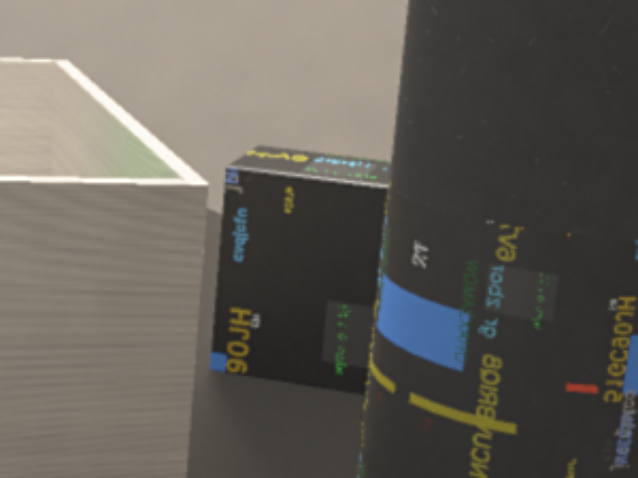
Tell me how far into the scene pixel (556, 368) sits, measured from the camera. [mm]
~380 mm.

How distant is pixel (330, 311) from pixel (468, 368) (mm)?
~339 mm.

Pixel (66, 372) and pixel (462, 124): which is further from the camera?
Pixel (66, 372).

